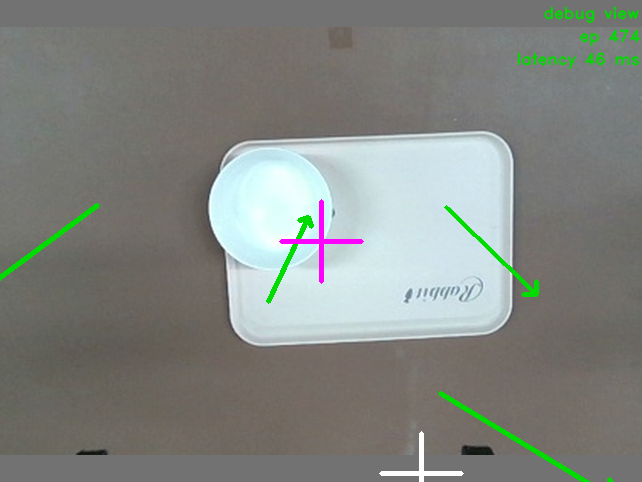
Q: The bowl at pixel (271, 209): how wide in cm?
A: 12.2 cm
